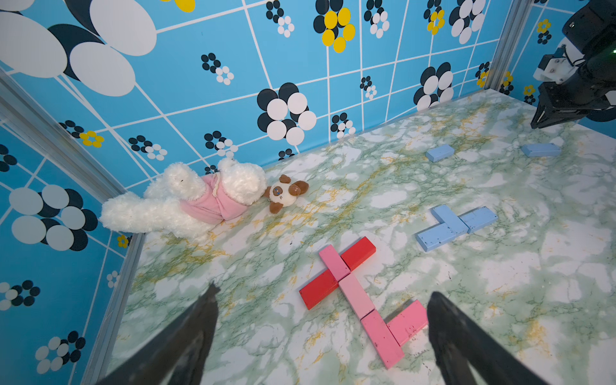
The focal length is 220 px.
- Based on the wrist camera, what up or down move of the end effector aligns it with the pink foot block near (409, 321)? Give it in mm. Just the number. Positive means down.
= 222
